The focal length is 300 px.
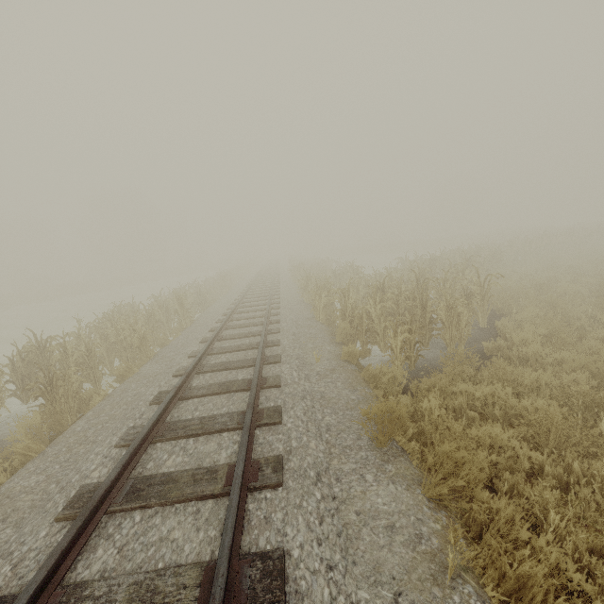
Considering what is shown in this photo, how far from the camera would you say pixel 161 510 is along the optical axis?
330cm

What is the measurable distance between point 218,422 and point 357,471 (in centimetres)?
227

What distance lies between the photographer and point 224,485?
3.46 m

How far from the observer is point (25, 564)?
286 centimetres

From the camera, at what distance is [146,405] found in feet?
18.8

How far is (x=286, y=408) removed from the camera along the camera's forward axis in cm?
507

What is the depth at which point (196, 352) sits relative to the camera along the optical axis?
8.30 m

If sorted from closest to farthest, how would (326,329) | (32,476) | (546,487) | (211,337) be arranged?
1. (546,487)
2. (32,476)
3. (211,337)
4. (326,329)

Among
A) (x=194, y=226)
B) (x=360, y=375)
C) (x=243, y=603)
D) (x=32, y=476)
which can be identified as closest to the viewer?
(x=243, y=603)

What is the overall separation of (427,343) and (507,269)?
12.6 metres

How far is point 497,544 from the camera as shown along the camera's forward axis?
2.64 meters

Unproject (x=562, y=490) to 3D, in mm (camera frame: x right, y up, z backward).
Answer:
(3212, -2317, -3717)

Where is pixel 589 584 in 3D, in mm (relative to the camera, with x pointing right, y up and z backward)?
(2381, -2342, -2502)

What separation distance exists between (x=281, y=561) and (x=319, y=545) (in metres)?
0.38

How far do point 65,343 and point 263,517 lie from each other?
7395 mm

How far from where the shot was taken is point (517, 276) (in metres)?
14.8

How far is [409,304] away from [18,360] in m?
10.6

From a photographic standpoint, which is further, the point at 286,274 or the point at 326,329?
the point at 286,274

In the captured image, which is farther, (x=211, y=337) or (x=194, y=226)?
(x=194, y=226)

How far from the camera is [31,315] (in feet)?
94.9

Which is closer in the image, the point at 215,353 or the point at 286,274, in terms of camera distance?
the point at 215,353
